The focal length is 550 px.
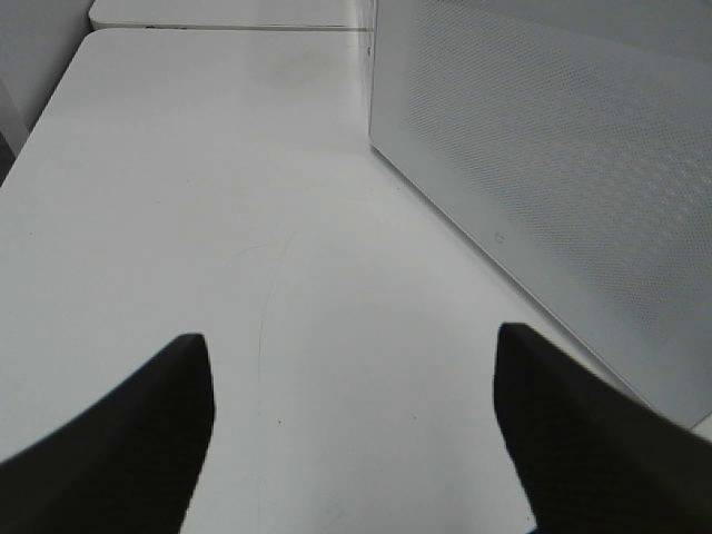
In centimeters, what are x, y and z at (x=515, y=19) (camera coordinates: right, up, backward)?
(9.7, 13.4, -33.1)

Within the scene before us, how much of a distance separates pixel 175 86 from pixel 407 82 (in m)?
0.299

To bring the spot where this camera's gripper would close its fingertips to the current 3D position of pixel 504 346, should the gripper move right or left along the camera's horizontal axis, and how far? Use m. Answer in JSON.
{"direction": "right", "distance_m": 0.031}

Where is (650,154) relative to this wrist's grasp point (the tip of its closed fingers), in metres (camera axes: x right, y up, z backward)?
(0.156, 0.078, -0.171)

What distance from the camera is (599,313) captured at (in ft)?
1.233

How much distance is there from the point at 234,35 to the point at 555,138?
48.1 centimetres

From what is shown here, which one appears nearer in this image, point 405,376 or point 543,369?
point 543,369

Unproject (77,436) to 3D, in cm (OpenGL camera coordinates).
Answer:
(-4.0, -2.8, -8.0)

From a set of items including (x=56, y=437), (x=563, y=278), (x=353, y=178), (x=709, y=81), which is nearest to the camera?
(x=56, y=437)

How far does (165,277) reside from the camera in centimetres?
44.6

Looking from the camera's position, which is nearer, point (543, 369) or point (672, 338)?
point (543, 369)

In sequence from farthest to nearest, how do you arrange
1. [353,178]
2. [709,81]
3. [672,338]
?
[353,178]
[672,338]
[709,81]

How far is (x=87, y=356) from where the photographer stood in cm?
40.0

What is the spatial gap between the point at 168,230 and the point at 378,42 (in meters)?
0.241

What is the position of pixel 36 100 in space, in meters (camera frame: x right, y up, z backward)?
(-0.344, 0.154, -0.601)

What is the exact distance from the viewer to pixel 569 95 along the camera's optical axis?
1.053 feet

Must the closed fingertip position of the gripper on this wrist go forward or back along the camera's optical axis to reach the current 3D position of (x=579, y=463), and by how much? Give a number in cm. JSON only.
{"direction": "back", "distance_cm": 3.7}

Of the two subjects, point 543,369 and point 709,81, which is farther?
point 709,81

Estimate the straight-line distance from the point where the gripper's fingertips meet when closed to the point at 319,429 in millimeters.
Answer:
264

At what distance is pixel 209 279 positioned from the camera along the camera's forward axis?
445 millimetres

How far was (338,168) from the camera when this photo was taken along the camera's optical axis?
532 millimetres

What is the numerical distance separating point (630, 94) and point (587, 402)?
0.823ft

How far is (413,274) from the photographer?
0.452 meters

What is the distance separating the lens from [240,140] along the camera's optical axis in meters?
0.557

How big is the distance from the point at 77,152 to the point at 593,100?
46.7 cm

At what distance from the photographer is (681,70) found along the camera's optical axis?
0.260m

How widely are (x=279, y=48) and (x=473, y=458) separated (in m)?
0.516
